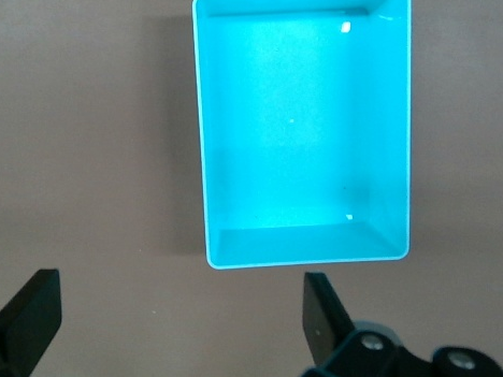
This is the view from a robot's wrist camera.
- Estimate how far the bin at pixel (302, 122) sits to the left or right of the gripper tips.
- 5.4 in to the right
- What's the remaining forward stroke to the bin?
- 16.0 in
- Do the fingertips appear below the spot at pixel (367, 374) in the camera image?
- no
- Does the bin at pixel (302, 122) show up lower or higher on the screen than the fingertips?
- higher
